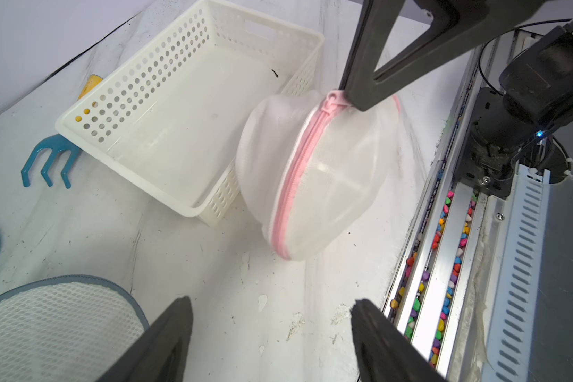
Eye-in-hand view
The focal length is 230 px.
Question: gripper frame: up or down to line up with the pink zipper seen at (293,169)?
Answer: Up

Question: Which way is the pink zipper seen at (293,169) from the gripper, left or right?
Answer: Right

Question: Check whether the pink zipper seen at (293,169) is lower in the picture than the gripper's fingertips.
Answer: No

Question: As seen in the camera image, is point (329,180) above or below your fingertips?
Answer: Above

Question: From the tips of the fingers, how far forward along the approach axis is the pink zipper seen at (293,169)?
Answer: 6.5cm

